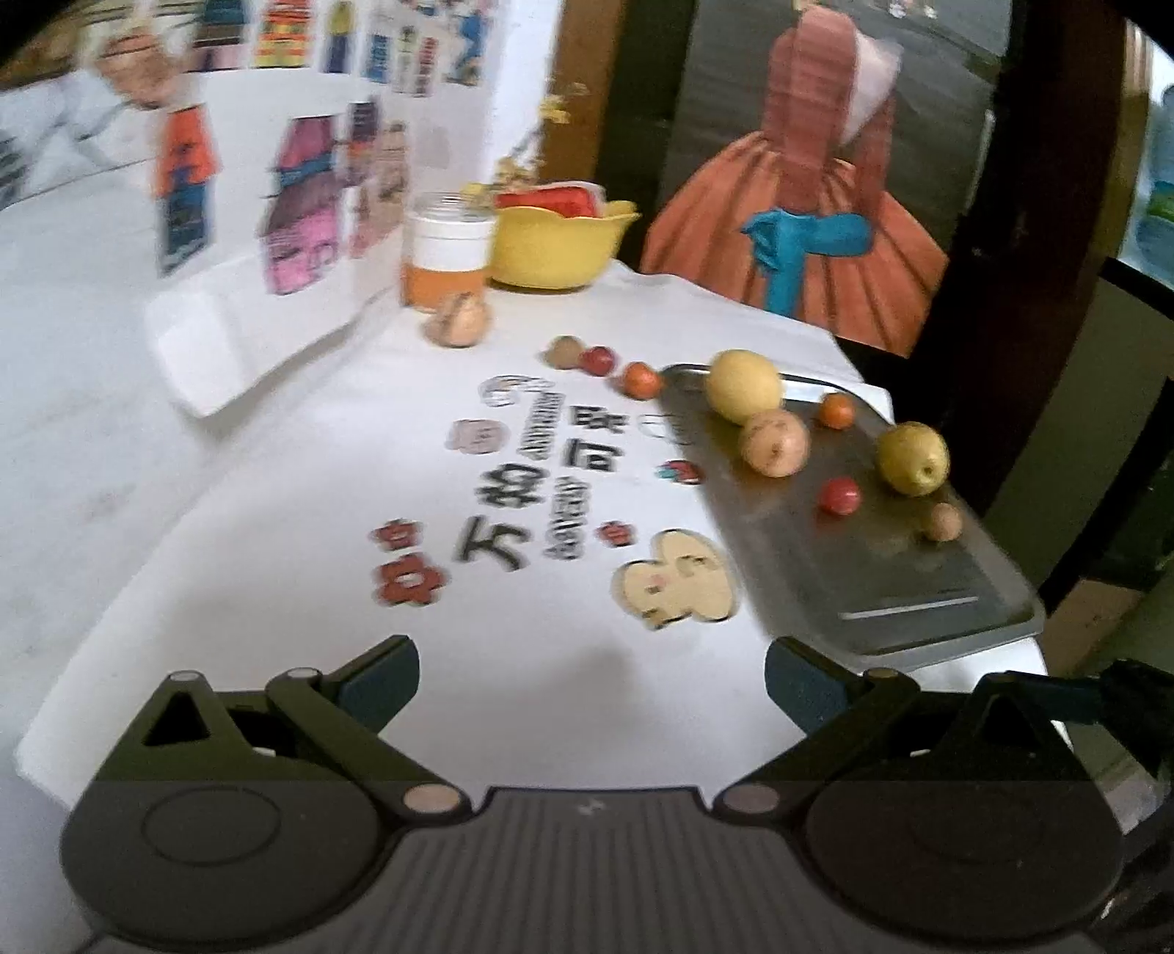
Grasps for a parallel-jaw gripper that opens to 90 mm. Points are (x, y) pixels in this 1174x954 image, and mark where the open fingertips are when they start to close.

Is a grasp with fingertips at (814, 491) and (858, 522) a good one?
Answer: Yes

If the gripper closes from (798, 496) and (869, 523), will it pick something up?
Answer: Yes

